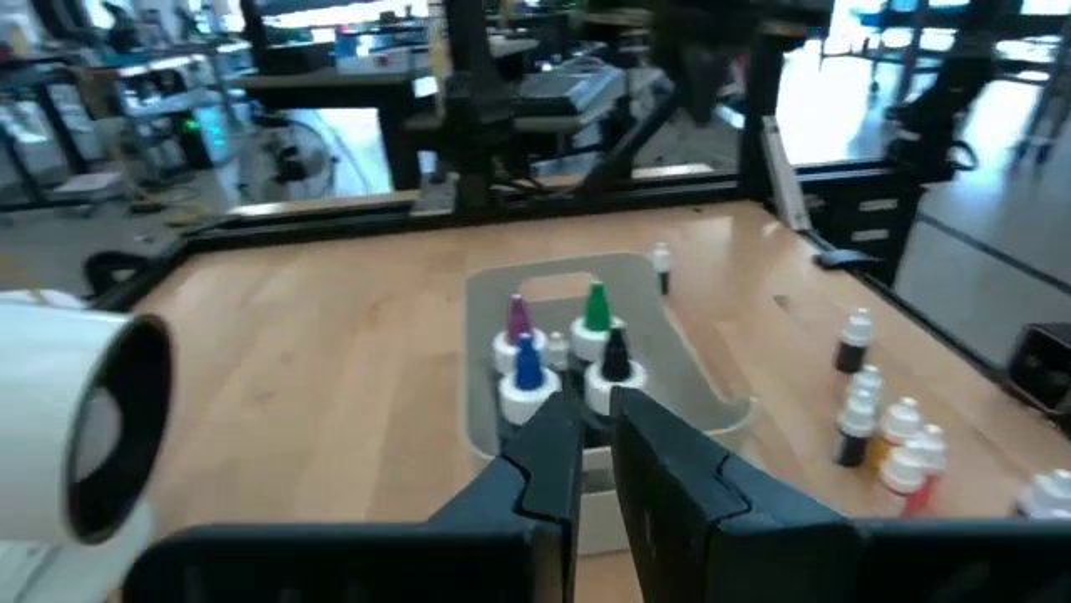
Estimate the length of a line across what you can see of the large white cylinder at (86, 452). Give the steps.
Real size ~ 10.2 cm
Edge pixels: (86, 310), (86, 543)
Size in the image = 543 - 310 = 233 px
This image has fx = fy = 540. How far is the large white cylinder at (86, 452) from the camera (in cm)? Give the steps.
Depth = focal length * real size / size in the image = 540 * 10.2 / 233 = 23.6 cm
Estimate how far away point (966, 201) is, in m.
2.659
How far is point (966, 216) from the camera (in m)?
2.497
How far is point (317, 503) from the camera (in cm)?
32.1
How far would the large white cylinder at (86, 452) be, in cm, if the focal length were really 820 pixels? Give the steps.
Depth = focal length * real size / size in the image = 820 * 10.2 / 233 = 35.9 cm
